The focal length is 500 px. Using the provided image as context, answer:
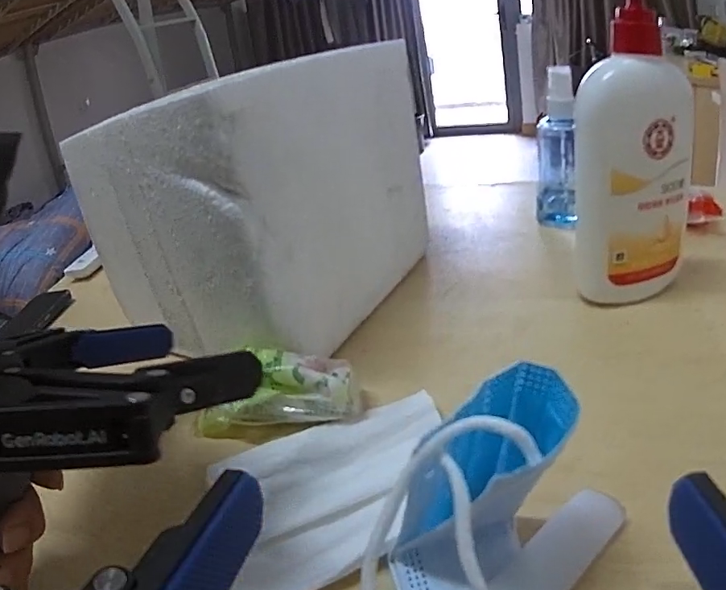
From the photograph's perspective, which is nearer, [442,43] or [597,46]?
[597,46]

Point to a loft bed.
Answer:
(21, 2)

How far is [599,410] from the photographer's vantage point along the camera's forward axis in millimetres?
200

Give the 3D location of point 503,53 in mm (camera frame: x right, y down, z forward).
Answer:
(946, -1802, 3223)

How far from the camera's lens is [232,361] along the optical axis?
16.9 cm

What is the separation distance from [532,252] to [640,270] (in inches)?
3.89

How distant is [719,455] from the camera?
0.517 feet

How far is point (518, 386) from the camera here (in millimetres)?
109

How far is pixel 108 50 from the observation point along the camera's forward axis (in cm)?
247.3

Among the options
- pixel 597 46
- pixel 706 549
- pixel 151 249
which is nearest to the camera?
pixel 706 549

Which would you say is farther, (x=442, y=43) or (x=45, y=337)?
(x=442, y=43)

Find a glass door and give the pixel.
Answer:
[464, 2]

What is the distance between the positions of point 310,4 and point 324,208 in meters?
3.80

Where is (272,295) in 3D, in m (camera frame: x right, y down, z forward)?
(-0.044, 0.000, 0.236)

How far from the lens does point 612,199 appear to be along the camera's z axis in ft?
0.75

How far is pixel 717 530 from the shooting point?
0.07m

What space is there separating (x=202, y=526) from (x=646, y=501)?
15.8cm

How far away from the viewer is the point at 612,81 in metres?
0.20

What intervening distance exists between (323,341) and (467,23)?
12.021 feet
